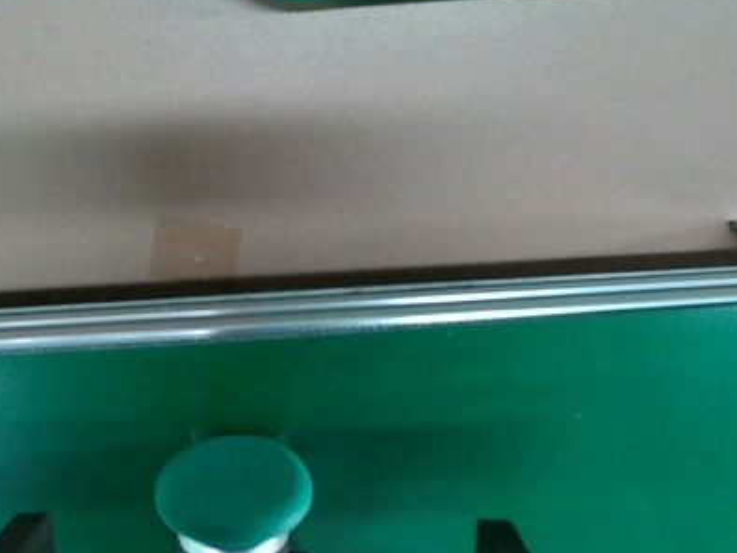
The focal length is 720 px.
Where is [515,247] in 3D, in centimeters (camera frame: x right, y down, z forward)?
(5.1, -1.0, 25.9)

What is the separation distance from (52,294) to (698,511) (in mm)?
219

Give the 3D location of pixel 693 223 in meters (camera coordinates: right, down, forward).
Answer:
(0.115, -0.019, 0.263)

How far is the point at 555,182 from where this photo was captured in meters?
0.253

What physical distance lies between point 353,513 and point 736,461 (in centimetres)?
11.1

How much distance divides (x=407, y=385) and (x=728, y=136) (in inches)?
5.91

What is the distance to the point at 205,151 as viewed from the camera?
0.237m

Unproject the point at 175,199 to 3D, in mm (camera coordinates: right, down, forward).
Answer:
(-66, -26, 240)

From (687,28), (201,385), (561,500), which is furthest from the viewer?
(687,28)

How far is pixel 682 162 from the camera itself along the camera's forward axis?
0.256 meters

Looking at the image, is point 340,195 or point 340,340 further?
point 340,195

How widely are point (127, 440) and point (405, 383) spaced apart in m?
0.077

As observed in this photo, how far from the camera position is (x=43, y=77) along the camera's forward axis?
0.733 feet

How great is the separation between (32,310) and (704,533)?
0.681ft

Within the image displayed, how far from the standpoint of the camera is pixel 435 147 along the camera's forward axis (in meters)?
0.245

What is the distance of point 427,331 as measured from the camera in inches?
7.47

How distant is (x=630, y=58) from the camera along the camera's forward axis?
0.796 ft

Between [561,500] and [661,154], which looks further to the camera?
[661,154]

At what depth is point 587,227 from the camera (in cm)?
25.9

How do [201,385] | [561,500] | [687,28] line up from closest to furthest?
[201,385]
[561,500]
[687,28]

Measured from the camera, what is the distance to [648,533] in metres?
0.217

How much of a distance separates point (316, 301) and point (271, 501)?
0.055 meters

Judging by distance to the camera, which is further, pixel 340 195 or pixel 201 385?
pixel 340 195
